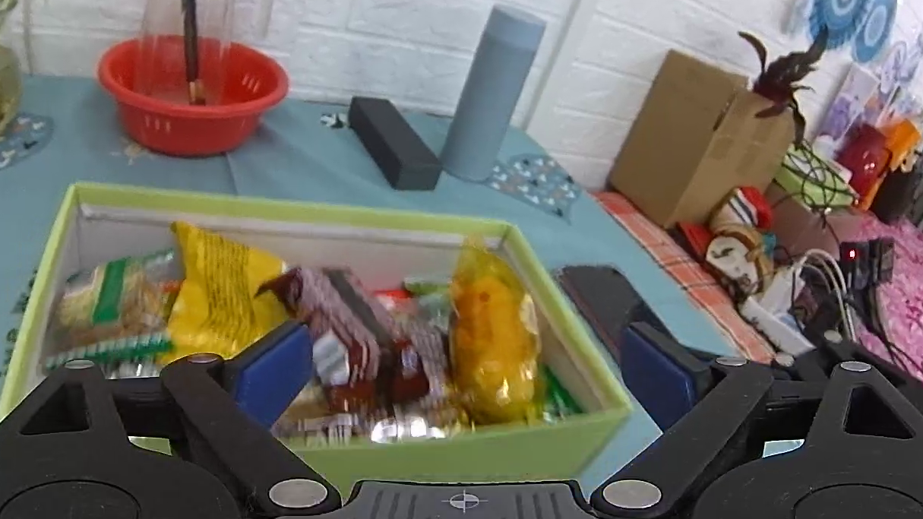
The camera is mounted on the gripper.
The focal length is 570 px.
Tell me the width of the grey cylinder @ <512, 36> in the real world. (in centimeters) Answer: It's about 5.6 centimeters across.
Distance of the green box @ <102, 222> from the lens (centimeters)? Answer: The depth is 27.0 centimeters.
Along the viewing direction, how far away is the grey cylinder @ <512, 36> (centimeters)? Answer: Somewhere near 53.8 centimeters.
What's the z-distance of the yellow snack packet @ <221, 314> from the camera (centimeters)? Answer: That's 23.6 centimeters.
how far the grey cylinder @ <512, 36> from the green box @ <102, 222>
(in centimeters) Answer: Estimated: 40.2 centimeters.
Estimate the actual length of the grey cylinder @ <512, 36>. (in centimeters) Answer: My estimate is 18.7 centimeters.
